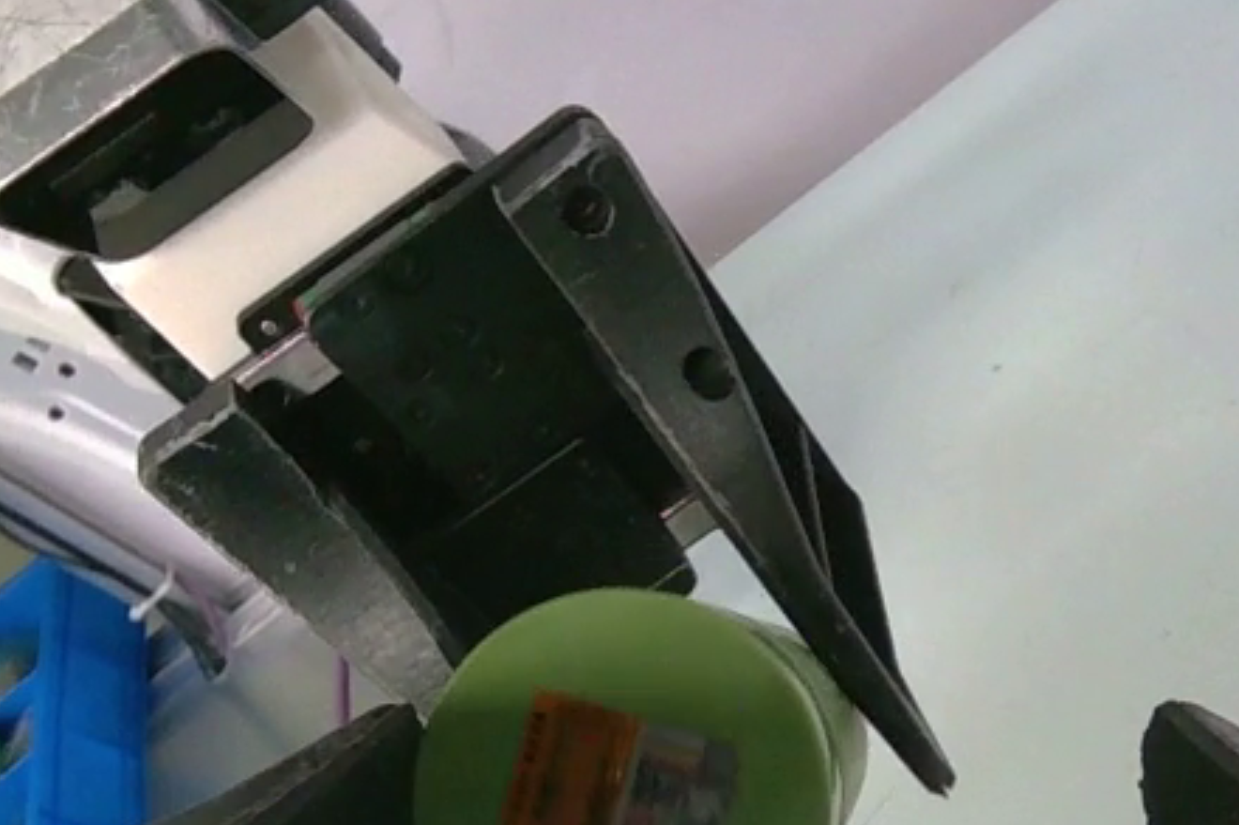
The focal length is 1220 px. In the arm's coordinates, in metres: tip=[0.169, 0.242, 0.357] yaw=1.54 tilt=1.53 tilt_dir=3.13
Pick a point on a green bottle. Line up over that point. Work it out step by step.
Green bottle: at (646, 733)
Spot straight below the gripper: (788, 721)
Offset right in the picture ≈ -0.009 m
Offset up in the picture ≈ -0.008 m
Picture right, in the arm's axes = (cos(yaw), sin(yaw)) = (cos(1.54), sin(1.54)) = (0.031, 1.000)
Picture up, in the arm's axes = (-sin(yaw), cos(yaw)) = (-1.000, 0.031)
Move = offset right × picture right + offset up × picture up = -0.009 × (0.031, 1.000) + (-0.008) × (-1.000, 0.031) = (0.008, -0.009) m
Target = tip + move = (0.169, 0.242) + (0.008, -0.009) = (0.177, 0.233) m
Distance to move = √(0.008² + (-0.009)²) = 0.012 m
Lined up before moving (within 0.02 m)? 0.012 < 0.02, so yes
